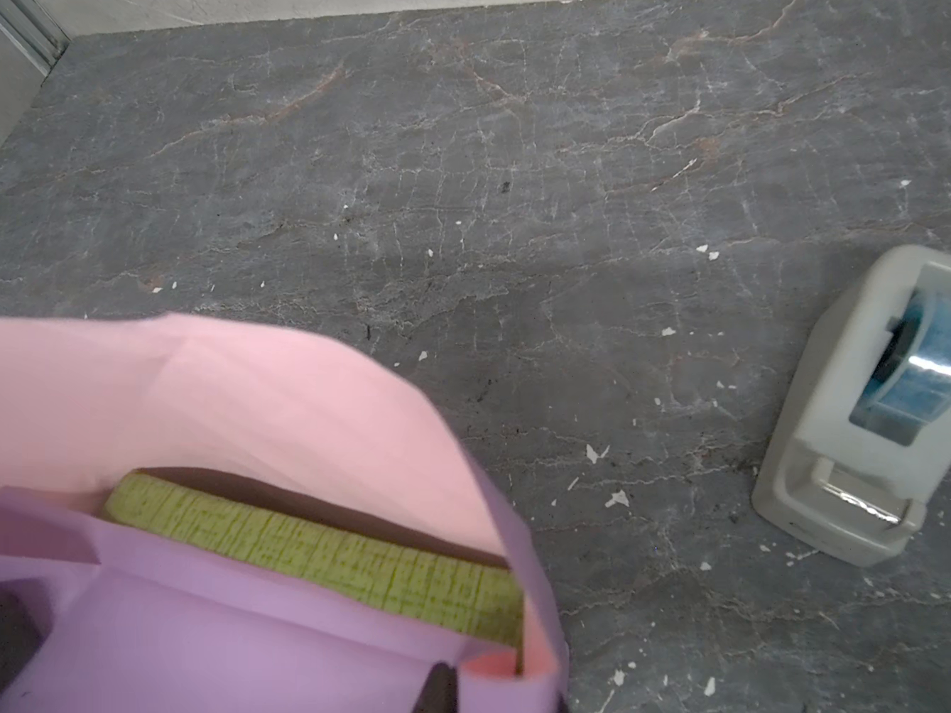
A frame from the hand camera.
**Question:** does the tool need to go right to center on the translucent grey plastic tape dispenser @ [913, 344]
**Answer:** yes

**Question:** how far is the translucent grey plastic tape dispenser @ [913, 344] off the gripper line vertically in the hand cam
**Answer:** up 31 mm

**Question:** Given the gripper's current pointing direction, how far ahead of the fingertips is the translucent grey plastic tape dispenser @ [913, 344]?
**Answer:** ~103 mm

